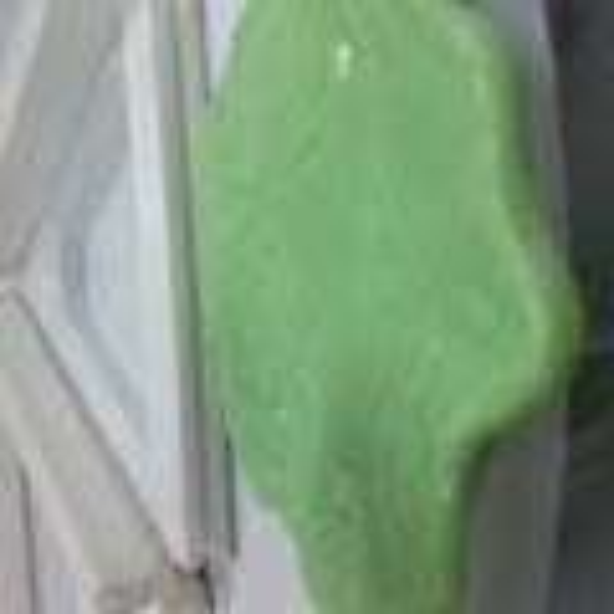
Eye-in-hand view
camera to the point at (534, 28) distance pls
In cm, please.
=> 7.3cm
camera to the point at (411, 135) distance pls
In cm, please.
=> 6.0cm
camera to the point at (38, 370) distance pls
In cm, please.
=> 15.2cm
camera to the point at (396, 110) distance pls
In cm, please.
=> 6.2cm
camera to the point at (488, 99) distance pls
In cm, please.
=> 5.2cm
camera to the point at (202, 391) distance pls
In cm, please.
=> 11.4cm
